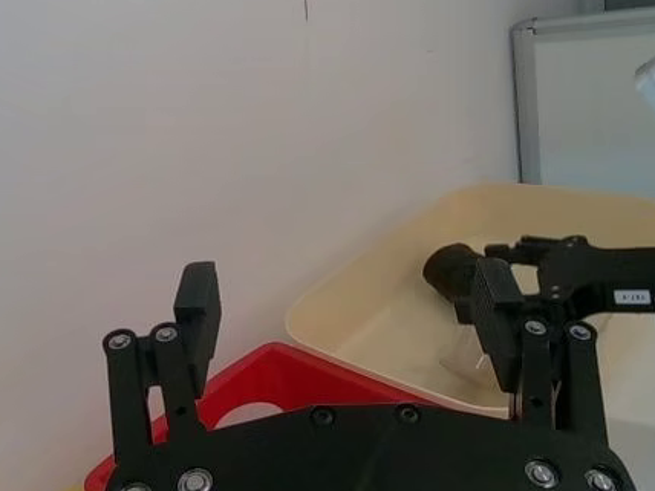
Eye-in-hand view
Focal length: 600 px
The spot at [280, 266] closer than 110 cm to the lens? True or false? true
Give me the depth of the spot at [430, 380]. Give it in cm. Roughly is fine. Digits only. 60
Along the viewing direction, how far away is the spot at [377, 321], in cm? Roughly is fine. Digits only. 68
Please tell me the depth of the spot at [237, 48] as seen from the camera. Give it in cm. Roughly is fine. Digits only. 53
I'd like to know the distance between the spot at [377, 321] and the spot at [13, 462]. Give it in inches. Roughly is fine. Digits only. 15
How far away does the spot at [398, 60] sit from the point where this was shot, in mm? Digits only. 720
